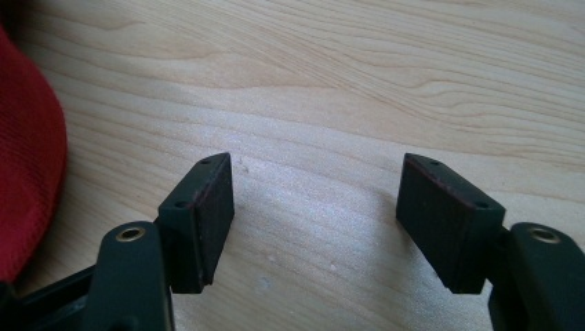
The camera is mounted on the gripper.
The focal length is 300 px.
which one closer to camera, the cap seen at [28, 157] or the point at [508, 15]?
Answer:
cap seen at [28, 157]
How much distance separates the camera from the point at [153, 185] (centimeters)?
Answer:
11.8
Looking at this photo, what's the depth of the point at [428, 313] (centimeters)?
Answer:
9.7
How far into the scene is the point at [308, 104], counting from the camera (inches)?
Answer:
5.4
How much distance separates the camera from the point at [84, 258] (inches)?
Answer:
4.1
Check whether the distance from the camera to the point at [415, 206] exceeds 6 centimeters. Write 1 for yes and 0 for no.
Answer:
1
